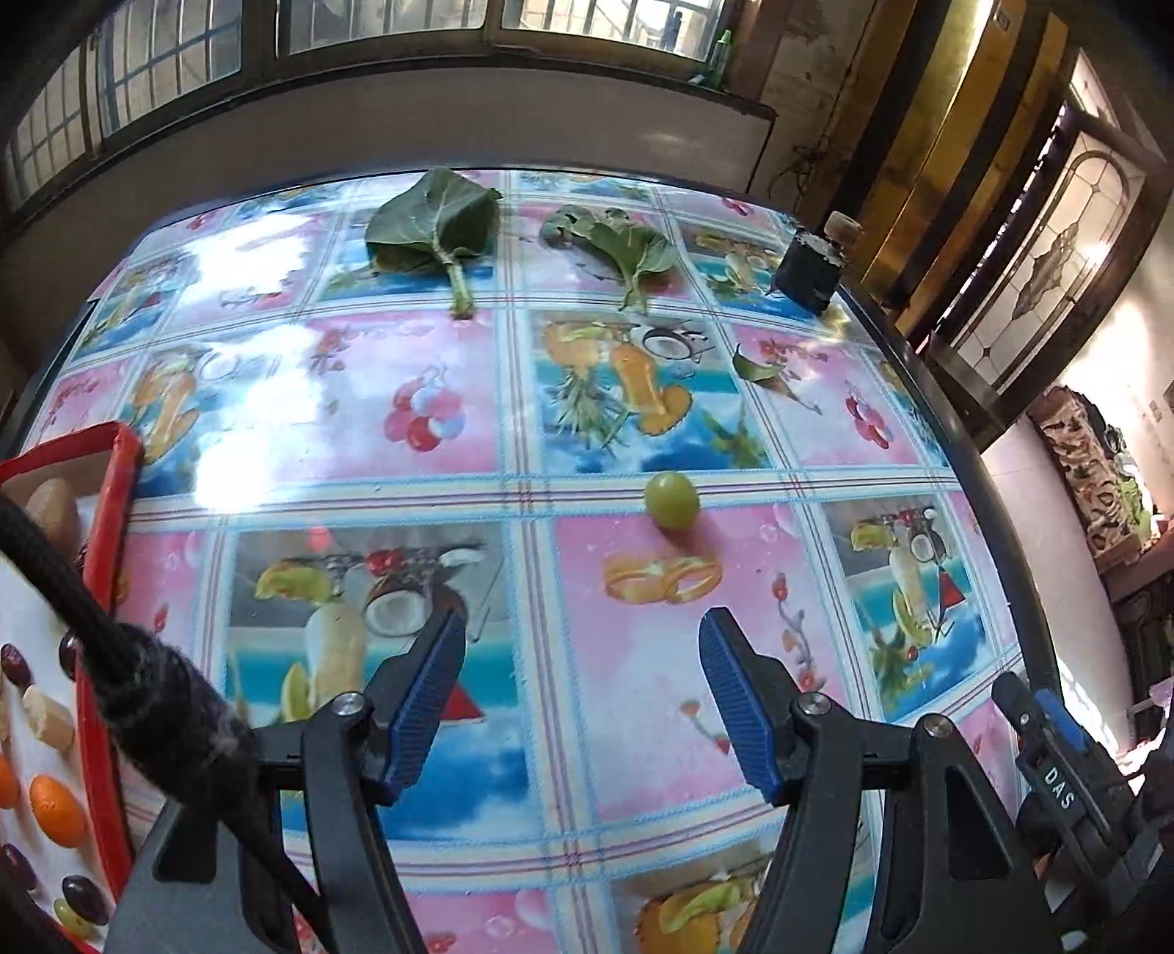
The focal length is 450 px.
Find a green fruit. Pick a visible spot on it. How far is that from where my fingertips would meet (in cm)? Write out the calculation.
Where the fingertips would meet: at (581, 614), depth ≈ 13.1 cm
Green fruit: at (670, 494), depth ≈ 18.8 cm
Forward = object depth − fingertip depth = 18.8 − 13.1 = 5.7 cm
Right of the fingertips ≈ 3.7 cm
Down from the fingertips ≈ -3.5 cm
Straight-line distance = √(forward² + right² + down²) = √(5.7² + 3.7² + (-3.5)²) = 7.6 cm
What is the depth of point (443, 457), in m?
0.200
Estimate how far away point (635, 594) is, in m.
0.182
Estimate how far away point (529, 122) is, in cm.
82.1
